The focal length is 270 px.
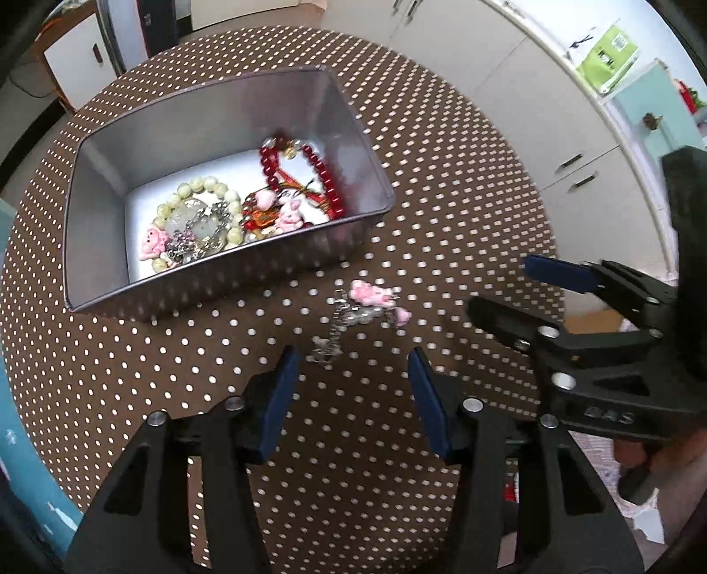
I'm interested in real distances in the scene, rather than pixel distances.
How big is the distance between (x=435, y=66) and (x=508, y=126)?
0.975 ft

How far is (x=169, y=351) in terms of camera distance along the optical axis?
155 millimetres

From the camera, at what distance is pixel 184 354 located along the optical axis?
0.157m

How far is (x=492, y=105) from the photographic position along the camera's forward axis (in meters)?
0.612

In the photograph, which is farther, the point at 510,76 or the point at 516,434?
the point at 510,76

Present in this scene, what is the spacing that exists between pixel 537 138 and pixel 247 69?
75.6 cm

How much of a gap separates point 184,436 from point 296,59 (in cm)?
32.2

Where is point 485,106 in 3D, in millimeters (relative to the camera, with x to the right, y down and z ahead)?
(387, -549, 629)

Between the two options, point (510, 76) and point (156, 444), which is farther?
point (510, 76)

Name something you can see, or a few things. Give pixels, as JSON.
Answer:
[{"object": "pale green bead bracelet", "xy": [194, 189]}, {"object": "silver metal tin", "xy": [212, 282]}, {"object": "round brown polka-dot table", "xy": [442, 186]}, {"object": "dark red bead bracelet", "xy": [322, 172]}]

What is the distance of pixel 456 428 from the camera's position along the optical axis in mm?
74

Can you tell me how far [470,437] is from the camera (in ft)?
0.227

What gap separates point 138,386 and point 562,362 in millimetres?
249

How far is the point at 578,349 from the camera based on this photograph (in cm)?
9.5

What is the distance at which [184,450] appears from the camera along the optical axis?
2.51 inches

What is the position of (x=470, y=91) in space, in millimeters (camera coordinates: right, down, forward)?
(347, -600, 627)

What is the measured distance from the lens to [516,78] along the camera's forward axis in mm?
484
